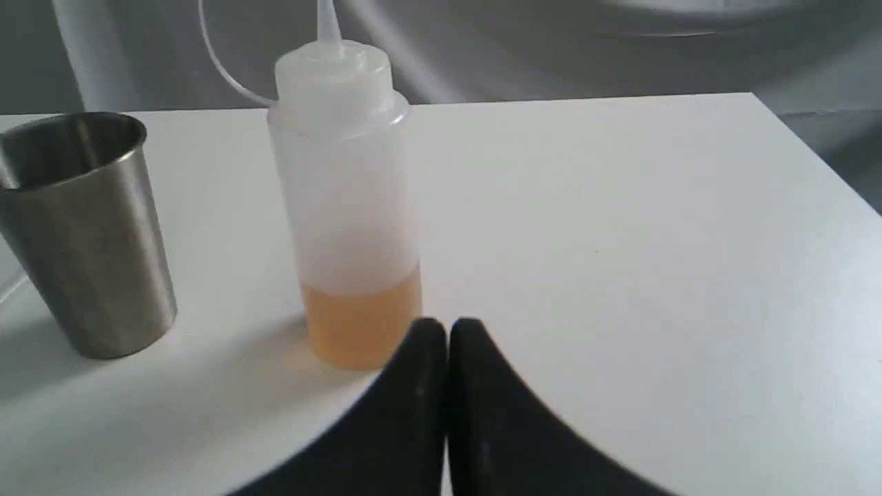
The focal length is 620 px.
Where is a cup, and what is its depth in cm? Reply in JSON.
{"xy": [86, 233], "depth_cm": 31.0}
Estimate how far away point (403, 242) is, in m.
0.327
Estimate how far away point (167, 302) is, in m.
0.377
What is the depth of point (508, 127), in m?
0.647
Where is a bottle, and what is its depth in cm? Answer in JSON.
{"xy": [347, 207], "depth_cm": 29.1}
